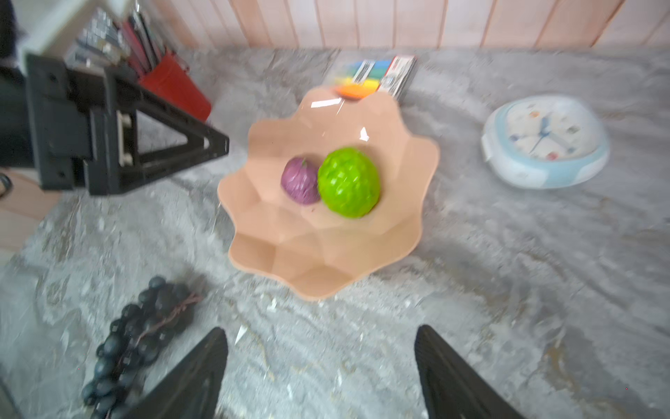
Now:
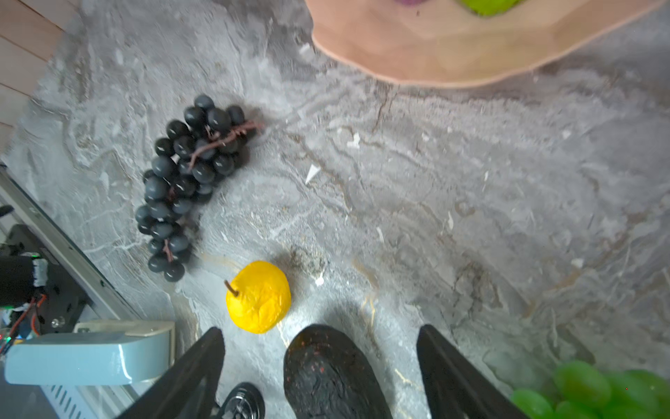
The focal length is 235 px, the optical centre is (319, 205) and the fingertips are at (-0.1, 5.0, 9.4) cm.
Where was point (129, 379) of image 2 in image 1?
out of view
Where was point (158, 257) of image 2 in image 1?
out of view
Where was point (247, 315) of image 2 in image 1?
out of view
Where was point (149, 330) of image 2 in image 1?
out of view
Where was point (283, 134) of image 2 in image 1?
[221, 298]
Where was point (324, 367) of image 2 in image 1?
out of view
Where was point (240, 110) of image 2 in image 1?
[185, 287]
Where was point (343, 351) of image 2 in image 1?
out of view
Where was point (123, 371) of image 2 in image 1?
out of view
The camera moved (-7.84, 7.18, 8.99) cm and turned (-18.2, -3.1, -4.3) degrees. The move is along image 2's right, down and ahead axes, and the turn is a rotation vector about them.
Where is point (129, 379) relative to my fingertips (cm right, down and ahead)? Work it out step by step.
Match in image 1: out of view, so can't triangulate
Depth ≈ 20.3 cm
Right of the camera ≈ -16.4 cm
Down from the camera ≈ 14.2 cm
Offset = (right, down, depth) - fingertips = (-16.4, 14.2, 20.3) - (-0.1, 5.0, 9.4) = (-16.3, 9.2, 10.9) cm
Would closing now pinch that exact spot? no
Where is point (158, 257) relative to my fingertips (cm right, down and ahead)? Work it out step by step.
Match in image 1: out of view, so can't triangulate
Depth ≈ 23.4 cm
Right of the camera ≈ -15.9 cm
Down from the camera ≈ 4.9 cm
Offset = (right, down, depth) - fingertips = (-15.9, 4.9, 23.4) - (-0.1, 5.0, 9.4) = (-15.8, -0.1, 14.0) cm
Would closing now pinch that exact spot? no
